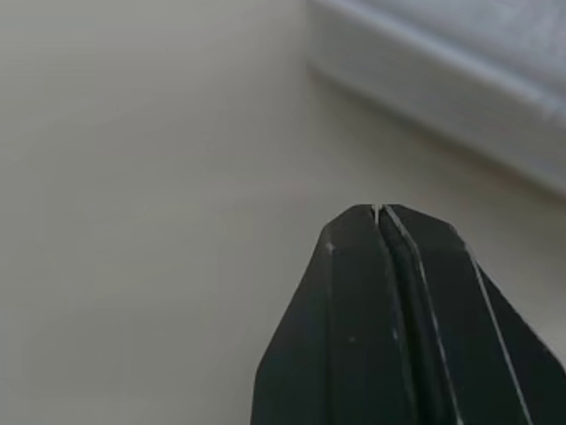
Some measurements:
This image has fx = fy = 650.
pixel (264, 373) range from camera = 64mm.
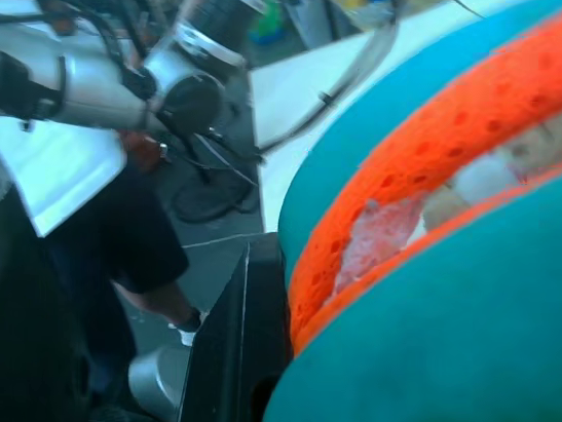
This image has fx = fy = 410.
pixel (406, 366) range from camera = 51mm.
